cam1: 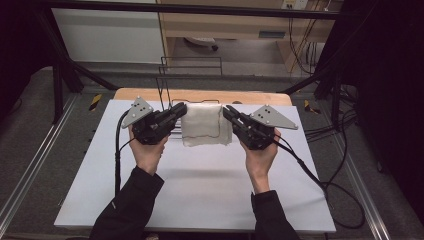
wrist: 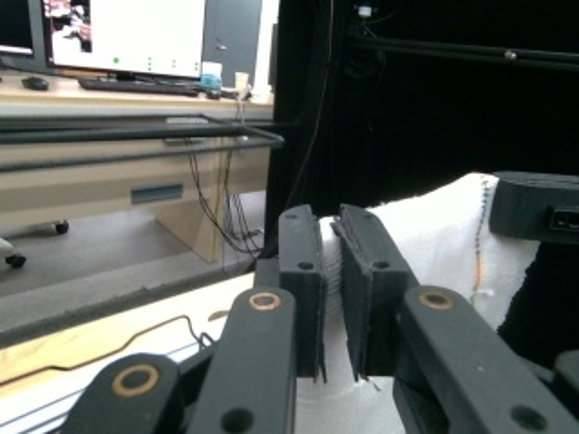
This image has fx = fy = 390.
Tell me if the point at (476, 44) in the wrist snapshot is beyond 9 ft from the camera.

no

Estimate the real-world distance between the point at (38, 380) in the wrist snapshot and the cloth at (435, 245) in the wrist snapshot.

The distance is about 1.3 ft.

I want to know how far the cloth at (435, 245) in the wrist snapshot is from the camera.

Maybe 0.5 ft.

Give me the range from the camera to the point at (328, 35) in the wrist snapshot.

I'd say 4.4 ft.

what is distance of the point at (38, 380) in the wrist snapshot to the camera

The point at (38, 380) in the wrist snapshot sits about 1.3 ft away.

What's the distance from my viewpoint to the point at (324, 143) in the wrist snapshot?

About 4.9 ft.

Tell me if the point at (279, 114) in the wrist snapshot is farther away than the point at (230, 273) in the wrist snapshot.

no

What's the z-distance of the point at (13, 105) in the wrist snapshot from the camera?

Depth: 3.6 ft.

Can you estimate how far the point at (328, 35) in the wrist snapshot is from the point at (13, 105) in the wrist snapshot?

About 3.2 ft apart.

